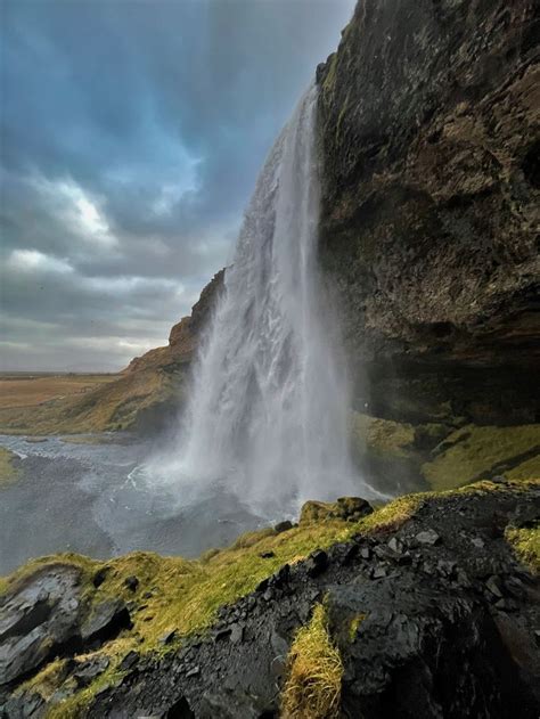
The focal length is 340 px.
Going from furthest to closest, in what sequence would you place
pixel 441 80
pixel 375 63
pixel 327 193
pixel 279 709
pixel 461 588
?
pixel 327 193 > pixel 375 63 > pixel 441 80 > pixel 461 588 > pixel 279 709

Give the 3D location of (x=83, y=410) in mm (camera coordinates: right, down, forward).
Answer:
(-25970, 7148, 47125)

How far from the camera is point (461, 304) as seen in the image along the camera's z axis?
12.8m

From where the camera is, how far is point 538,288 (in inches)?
405

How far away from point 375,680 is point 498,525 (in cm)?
444

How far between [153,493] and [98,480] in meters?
5.79

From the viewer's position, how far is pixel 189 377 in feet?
141

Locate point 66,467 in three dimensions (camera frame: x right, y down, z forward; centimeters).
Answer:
(-1572, 837, 2612)

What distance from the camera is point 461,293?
1273cm

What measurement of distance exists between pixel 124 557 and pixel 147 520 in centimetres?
804

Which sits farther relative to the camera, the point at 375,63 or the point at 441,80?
the point at 375,63

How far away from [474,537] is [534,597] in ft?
4.41

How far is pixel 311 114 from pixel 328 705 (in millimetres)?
23445

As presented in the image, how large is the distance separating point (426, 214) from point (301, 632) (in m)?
14.0

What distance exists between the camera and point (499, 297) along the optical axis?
1135cm

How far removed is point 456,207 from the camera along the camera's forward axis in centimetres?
1192

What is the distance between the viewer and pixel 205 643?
15.7ft

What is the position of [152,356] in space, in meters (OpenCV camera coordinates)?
(-18.41, -0.53, 52.78)

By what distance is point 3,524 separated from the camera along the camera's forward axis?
16.3 metres

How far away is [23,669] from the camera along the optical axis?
5629 millimetres

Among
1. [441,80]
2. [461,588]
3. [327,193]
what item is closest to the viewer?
[461,588]

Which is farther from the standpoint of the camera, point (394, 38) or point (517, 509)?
point (394, 38)

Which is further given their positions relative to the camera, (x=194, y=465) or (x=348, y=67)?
(x=194, y=465)
